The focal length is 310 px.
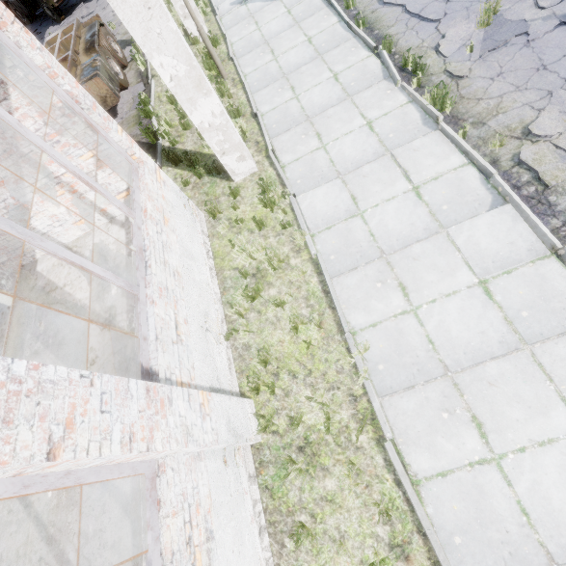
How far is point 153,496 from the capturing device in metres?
2.84

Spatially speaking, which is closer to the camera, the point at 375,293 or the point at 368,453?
the point at 368,453

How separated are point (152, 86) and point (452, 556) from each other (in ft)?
43.2

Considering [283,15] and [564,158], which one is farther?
[283,15]

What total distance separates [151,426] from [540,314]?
4769 mm

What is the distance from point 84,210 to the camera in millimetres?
5729

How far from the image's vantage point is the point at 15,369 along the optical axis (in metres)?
1.91

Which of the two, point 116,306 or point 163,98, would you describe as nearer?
point 116,306

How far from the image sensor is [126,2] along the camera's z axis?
410 centimetres

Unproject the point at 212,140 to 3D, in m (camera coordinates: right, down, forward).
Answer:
(-1.38, -2.80, 6.05)

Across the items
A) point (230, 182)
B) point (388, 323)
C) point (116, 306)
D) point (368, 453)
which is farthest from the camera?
point (230, 182)

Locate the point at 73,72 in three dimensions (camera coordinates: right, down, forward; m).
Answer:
(-6.20, -6.23, 9.15)

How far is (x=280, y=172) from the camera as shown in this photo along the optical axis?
6.49 metres

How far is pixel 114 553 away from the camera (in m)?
3.49

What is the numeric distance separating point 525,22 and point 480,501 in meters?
8.07

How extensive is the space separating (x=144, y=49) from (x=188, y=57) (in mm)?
633

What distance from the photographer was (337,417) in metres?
4.36

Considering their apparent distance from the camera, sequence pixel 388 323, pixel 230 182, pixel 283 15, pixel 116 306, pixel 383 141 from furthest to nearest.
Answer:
pixel 283 15 > pixel 230 182 > pixel 383 141 > pixel 116 306 > pixel 388 323

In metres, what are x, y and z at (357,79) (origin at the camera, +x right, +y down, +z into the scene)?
(1.71, -4.66, 7.02)

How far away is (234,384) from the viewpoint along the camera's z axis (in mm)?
4972

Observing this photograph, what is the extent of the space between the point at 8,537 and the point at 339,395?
4697 mm

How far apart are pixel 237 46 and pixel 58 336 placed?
31.3 feet

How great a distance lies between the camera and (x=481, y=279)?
4.42 metres
